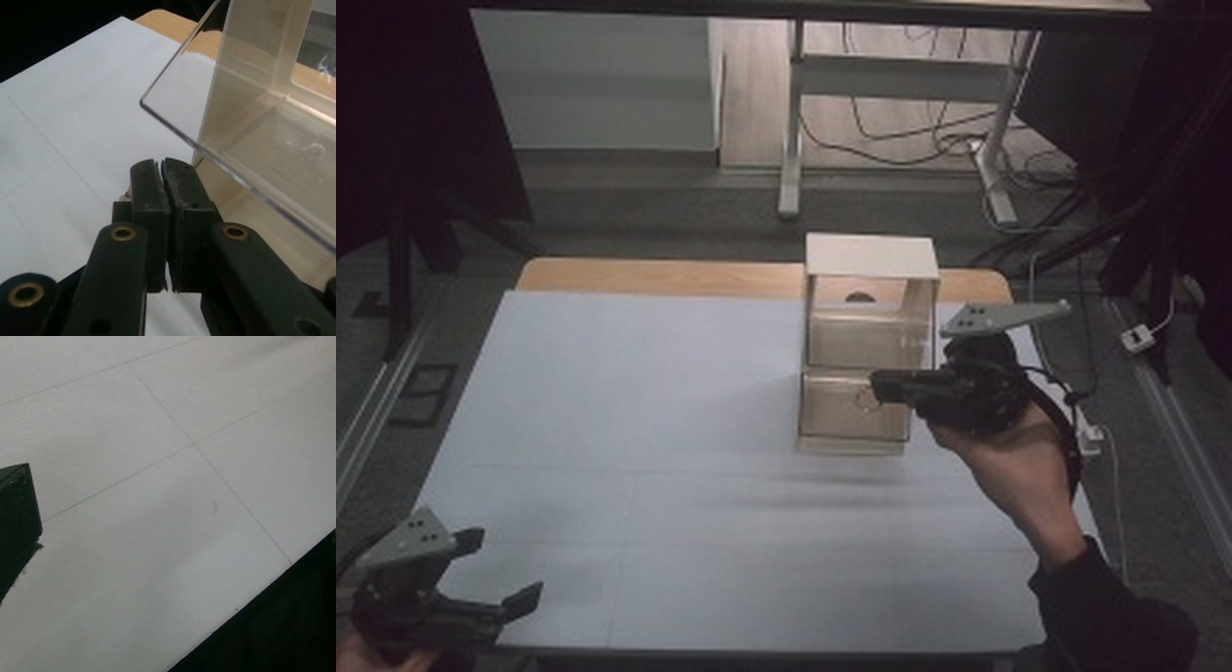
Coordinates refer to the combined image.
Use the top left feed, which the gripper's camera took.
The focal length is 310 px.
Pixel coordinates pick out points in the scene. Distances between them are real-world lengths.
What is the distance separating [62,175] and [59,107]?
0.141m

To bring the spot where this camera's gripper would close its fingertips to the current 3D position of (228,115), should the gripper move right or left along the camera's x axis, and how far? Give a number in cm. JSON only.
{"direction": "right", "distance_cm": 5.0}

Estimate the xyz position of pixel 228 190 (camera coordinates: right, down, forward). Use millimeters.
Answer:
(66, 25, 347)

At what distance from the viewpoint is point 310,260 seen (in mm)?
308

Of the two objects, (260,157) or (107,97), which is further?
(107,97)

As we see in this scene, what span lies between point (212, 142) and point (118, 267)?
0.185 meters

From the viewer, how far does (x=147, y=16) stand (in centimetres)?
65.5

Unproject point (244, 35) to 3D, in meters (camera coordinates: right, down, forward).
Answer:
(0.047, -0.083, 0.197)

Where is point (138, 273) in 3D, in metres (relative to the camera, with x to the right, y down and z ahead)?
(-0.006, 0.021, 0.061)

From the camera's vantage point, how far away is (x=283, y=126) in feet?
0.799

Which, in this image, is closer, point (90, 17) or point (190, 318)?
point (190, 318)

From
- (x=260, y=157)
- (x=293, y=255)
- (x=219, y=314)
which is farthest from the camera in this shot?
(x=293, y=255)

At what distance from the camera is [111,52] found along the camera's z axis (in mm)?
557

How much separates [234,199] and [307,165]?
13.5 centimetres

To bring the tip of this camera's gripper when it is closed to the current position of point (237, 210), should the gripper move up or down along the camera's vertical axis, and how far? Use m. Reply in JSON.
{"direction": "down", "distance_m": 0.040}

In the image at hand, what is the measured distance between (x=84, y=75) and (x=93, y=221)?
0.292 m

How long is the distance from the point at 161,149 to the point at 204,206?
1.081ft

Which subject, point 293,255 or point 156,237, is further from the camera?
point 293,255

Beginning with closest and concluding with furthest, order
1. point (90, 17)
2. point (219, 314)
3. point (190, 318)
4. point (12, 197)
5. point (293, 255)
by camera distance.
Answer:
1. point (219, 314)
2. point (190, 318)
3. point (293, 255)
4. point (12, 197)
5. point (90, 17)

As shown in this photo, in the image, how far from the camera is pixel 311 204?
0.204 meters

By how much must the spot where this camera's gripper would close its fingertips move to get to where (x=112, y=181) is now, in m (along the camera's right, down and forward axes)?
(-0.066, 0.010, 0.269)

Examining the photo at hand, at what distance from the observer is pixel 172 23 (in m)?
0.631

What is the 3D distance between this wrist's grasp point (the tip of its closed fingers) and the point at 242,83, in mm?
147

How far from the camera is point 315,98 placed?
24.9 cm

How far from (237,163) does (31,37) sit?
3.142 feet

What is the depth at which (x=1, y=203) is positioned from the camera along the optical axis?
0.370 m

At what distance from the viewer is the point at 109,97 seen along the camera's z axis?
48.0 cm
